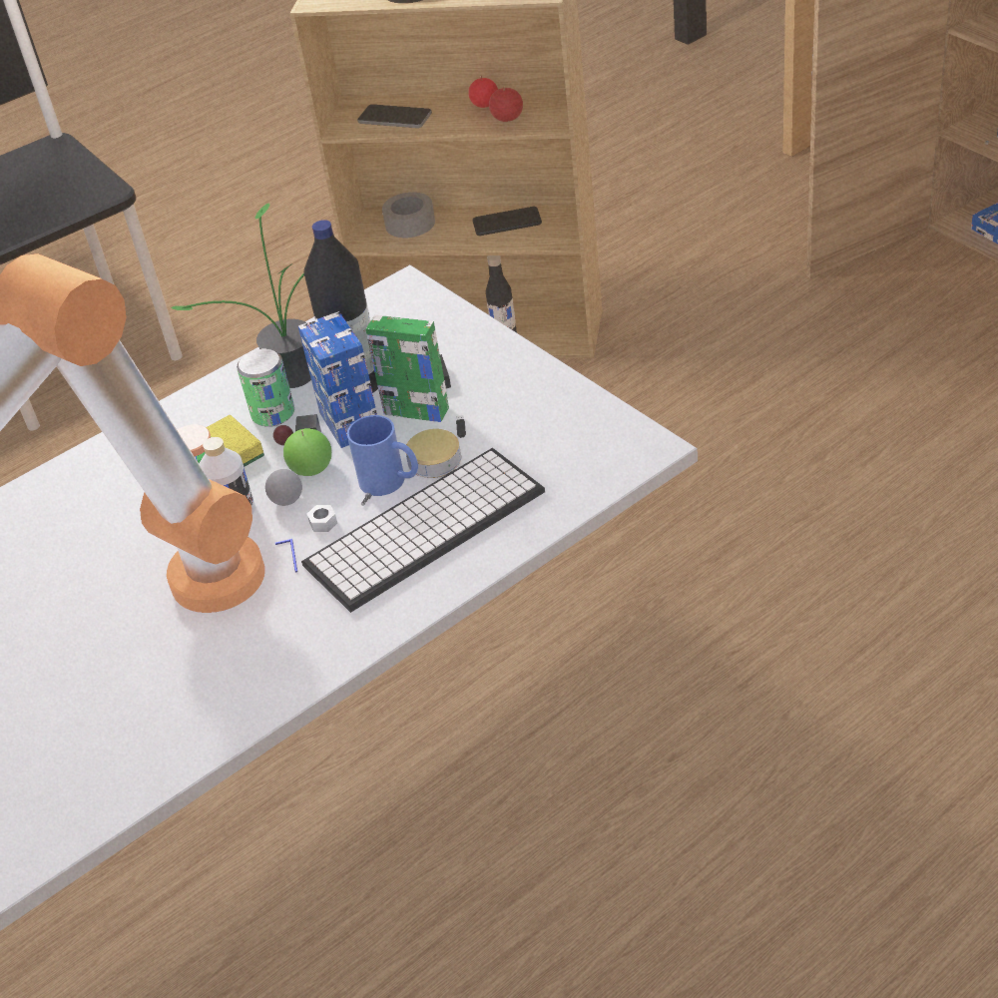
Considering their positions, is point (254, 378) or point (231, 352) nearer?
point (254, 378)

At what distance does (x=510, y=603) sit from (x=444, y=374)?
0.63 meters

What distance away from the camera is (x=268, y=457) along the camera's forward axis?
2.43 m

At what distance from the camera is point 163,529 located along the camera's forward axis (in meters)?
2.12

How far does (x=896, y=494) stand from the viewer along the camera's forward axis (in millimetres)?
3061

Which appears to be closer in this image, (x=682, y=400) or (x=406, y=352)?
(x=406, y=352)

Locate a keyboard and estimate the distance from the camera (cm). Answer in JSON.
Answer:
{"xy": [421, 529], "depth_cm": 224.0}

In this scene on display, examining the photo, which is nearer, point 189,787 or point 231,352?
point 189,787

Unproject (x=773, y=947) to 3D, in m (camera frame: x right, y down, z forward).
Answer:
(0.429, 0.699, 2.357)

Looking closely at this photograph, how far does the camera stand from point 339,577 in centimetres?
218.5

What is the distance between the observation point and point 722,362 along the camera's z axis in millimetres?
3436

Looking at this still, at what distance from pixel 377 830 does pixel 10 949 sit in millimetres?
635

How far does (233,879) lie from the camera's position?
8.407 ft

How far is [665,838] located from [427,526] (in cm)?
71.0

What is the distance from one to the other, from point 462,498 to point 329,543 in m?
0.21

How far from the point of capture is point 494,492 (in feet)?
7.49

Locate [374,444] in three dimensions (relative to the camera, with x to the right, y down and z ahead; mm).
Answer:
(-186, -81, 2263)

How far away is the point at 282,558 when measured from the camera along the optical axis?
7.391 ft
